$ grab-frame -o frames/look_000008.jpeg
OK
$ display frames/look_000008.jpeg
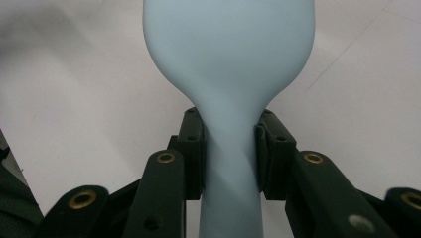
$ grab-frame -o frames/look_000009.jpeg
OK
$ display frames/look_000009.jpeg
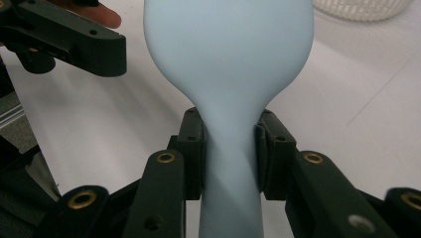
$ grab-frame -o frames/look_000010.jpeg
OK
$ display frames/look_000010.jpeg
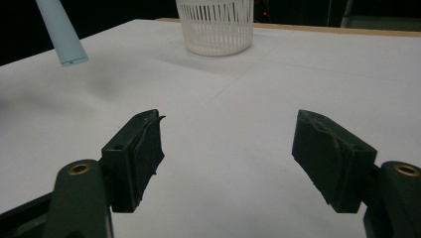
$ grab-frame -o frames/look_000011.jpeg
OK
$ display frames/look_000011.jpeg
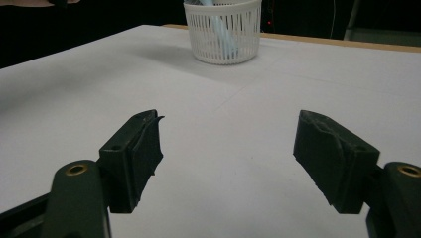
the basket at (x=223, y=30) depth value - 0.33 meters
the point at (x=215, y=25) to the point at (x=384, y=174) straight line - 0.31 meters
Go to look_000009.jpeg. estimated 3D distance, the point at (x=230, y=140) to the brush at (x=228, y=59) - 0.03 meters
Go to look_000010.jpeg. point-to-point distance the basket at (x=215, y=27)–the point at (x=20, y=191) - 0.30 meters
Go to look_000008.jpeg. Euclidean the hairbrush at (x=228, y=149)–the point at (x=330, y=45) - 0.18 meters
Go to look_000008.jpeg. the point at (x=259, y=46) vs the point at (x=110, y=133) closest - The point at (x=259, y=46)
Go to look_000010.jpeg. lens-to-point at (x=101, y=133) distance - 0.24 meters
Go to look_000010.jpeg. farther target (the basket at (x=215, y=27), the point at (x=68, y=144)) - The basket at (x=215, y=27)
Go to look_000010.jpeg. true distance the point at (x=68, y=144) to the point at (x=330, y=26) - 1.66 meters
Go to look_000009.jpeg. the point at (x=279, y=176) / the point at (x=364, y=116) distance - 0.15 meters
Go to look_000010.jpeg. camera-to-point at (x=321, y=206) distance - 0.14 meters
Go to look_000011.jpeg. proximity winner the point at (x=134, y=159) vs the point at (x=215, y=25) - The point at (x=134, y=159)
